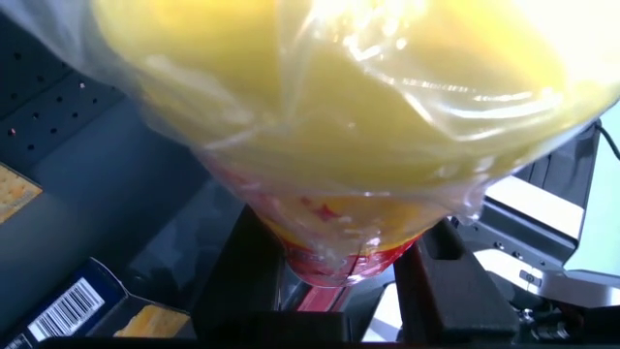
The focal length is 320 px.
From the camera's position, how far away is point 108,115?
0.317 meters

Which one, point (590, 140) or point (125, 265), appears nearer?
point (125, 265)

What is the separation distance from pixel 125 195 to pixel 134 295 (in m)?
0.157

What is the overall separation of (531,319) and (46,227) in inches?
19.37

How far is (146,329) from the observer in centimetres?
18.4

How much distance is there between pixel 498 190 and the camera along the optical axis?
40.1cm

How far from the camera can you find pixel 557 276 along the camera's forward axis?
364mm

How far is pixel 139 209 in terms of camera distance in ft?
0.949

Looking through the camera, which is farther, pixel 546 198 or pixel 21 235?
pixel 546 198

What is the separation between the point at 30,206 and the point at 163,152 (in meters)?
0.116

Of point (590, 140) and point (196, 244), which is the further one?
point (590, 140)

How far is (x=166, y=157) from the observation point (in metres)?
0.315

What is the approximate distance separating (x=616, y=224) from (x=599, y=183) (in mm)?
58

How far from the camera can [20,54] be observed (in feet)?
0.824

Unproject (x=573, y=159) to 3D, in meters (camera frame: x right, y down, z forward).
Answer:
(0.362, -0.026, 0.428)

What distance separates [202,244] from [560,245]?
41.7 cm

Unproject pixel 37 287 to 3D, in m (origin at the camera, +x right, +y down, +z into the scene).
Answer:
(-0.215, 0.086, 0.247)

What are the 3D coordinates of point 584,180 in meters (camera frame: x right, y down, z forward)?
(0.366, 0.003, 0.416)

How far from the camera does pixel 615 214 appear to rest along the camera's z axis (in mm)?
435

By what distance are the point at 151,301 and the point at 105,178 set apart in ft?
0.553

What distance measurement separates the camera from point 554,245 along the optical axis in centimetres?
38.6
